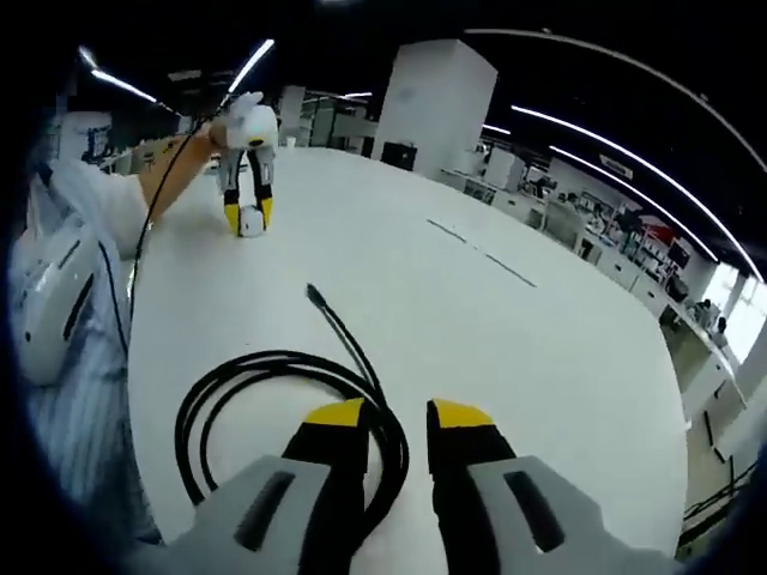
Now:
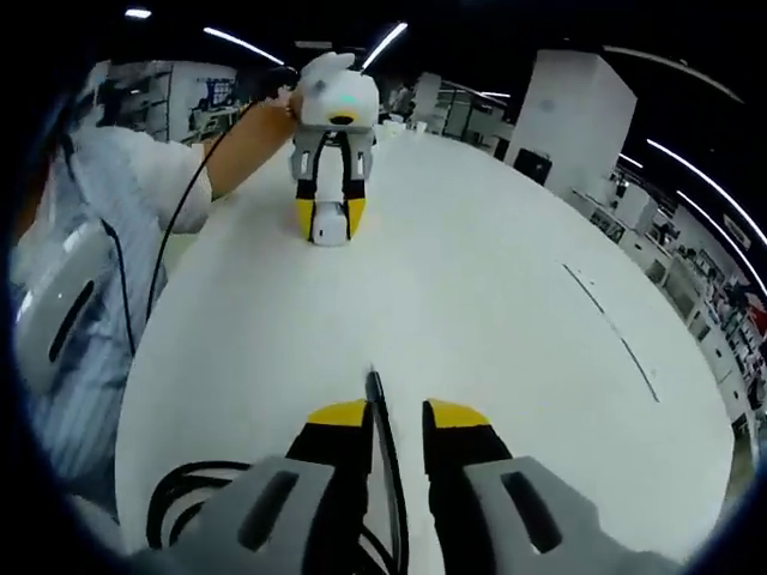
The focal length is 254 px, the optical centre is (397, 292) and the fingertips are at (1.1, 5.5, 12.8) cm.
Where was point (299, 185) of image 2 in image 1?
[225, 195]
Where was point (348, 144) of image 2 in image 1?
[256, 159]
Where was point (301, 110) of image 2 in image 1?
[226, 138]
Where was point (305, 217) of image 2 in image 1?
[233, 218]
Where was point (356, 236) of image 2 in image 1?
[270, 227]
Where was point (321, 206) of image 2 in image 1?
[244, 208]
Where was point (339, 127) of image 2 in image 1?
[253, 147]
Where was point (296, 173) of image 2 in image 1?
[223, 186]
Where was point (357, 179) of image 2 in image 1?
[265, 184]
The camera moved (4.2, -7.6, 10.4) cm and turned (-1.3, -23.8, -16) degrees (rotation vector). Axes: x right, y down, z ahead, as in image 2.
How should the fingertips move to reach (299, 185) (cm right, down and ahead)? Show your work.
In image 1: (225, 195)
Lens distortion: too large to triangulate
Estimated depth ≈ 24.0 cm
Right of the camera ≈ -10.5 cm
Down from the camera ≈ -11.6 cm
Offset = (right, down, depth) - fingertips = (-10.5, -11.6, 24.0) - (1.1, 5.5, 12.8) = (-11.6, -17.1, 11.2) cm
If I closed now, would that point be between the fingertips? no
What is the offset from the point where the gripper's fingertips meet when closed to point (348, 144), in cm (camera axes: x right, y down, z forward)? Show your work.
In image 1: (256, 159)
Lens distortion: too large to triangulate
Estimated depth ≈ 24.3 cm
Right of the camera ≈ -5.4 cm
Down from the camera ≈ -16.5 cm
Offset = (right, down, depth) - fingertips = (-5.4, -16.5, 24.3) - (1.1, 5.5, 12.8) = (-6.5, -22.0, 11.5) cm
If I closed now, would that point be between the fingertips? no
